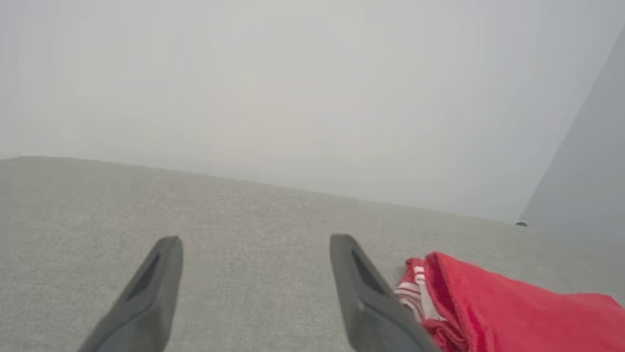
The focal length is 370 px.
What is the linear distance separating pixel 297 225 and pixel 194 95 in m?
0.35

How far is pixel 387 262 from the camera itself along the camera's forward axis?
0.36 metres

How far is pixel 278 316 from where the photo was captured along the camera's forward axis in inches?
10.53

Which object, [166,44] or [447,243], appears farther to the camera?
[166,44]

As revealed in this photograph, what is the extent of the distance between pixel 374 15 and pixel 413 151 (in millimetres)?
250

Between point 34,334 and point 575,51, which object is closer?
point 34,334

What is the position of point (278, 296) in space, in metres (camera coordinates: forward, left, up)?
(0.285, 0.027, -0.093)

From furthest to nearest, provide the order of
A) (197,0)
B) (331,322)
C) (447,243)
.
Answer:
(197,0) > (447,243) > (331,322)

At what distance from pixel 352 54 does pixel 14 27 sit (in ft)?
1.81

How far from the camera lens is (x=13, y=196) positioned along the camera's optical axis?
34.5 centimetres

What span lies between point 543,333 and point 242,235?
23.8 cm

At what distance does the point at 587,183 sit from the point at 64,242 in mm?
870

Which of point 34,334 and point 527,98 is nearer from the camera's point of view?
point 34,334

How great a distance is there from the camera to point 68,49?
1.847 ft

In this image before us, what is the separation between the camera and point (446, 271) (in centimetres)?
26.4

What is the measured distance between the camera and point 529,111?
707mm

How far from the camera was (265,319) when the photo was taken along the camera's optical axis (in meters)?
0.26

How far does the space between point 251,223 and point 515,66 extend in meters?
0.55

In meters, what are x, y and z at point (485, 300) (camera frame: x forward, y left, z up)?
(0.253, -0.110, -0.080)

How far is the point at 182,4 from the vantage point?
1.828 ft

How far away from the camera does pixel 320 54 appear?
0.62 meters

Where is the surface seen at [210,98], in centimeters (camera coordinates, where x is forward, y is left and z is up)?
(62.8, 17.4, 13.3)

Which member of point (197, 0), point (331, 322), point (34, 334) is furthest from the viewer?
point (197, 0)
